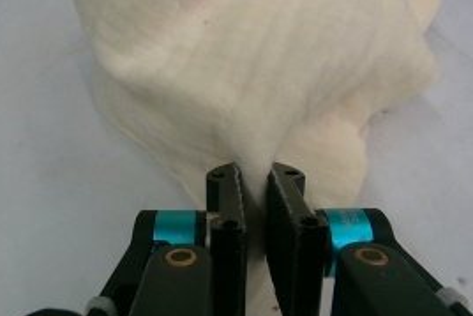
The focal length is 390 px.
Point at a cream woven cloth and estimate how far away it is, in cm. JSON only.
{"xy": [255, 60], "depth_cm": 11.0}
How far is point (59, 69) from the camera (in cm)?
17.6
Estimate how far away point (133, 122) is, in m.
0.151
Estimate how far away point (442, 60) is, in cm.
15.4
